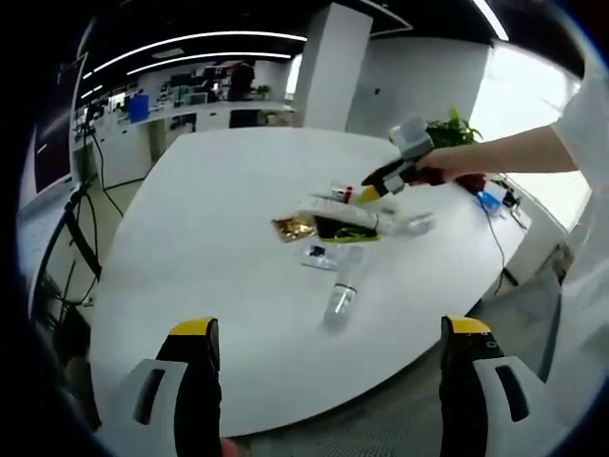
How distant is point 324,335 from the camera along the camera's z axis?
214 mm

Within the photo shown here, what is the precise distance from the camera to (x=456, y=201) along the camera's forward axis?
0.662 m

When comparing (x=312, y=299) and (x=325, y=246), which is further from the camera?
(x=325, y=246)

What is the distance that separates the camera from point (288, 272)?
27.8cm

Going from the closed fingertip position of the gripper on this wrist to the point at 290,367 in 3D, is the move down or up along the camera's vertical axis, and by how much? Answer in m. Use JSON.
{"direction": "down", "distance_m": 0.090}

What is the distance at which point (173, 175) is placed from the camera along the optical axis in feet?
1.419

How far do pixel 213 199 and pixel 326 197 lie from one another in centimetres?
25.3

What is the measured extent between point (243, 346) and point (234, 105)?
9.271 ft

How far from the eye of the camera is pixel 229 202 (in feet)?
1.245

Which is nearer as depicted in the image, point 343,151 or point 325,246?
point 325,246

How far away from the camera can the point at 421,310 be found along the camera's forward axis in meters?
0.260

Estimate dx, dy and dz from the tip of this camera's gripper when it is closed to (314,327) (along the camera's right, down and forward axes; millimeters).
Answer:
(-8, 59, 97)

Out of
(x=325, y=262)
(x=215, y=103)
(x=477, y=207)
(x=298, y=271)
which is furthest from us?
(x=215, y=103)

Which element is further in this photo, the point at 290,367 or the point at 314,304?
the point at 314,304

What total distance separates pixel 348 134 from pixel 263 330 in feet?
4.069

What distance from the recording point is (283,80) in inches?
169.28

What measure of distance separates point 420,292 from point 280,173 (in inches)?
17.27

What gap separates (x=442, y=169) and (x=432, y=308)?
0.798 feet

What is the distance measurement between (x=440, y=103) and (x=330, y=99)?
4.977ft

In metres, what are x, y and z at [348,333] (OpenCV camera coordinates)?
(0.030, 0.120, 0.220)

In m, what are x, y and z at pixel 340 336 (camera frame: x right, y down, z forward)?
(0.020, 0.121, 0.216)

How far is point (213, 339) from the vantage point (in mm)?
83

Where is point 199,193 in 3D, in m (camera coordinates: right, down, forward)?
(-0.280, -0.091, 0.385)

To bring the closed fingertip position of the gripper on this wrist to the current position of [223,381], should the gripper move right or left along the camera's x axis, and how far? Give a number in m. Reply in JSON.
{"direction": "left", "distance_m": 0.100}

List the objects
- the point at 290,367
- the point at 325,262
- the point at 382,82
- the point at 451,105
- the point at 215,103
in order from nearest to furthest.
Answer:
1. the point at 290,367
2. the point at 325,262
3. the point at 451,105
4. the point at 215,103
5. the point at 382,82

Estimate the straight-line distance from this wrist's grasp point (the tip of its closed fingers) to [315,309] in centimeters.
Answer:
12.4

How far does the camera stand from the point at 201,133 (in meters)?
0.790
